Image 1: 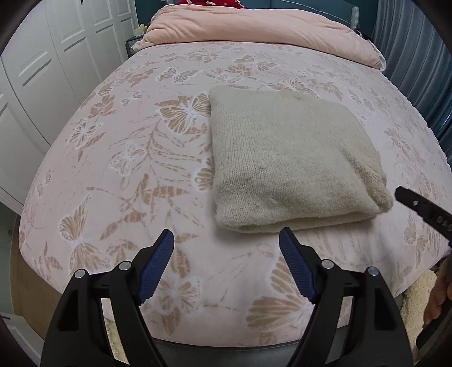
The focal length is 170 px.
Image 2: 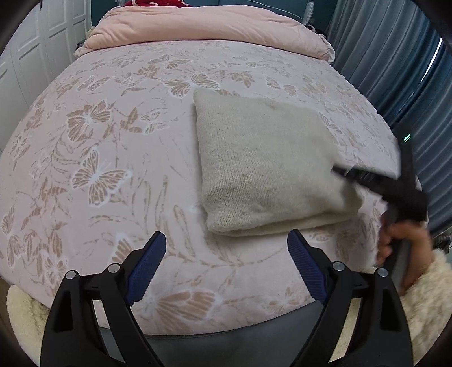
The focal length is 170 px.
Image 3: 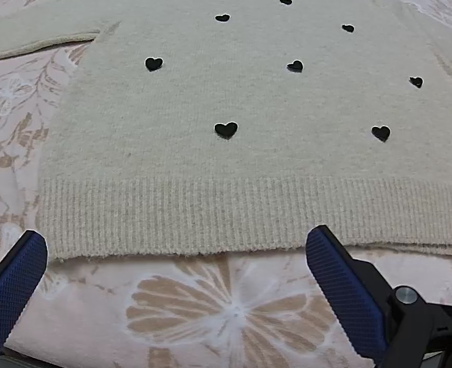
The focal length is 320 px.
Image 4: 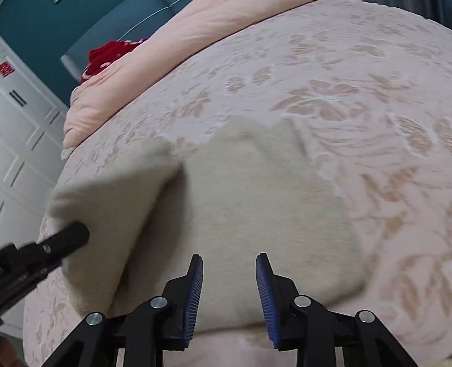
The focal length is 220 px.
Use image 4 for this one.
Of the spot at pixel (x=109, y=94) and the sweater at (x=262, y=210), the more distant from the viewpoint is the spot at pixel (x=109, y=94).
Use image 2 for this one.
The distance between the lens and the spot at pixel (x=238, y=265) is 0.20 metres.
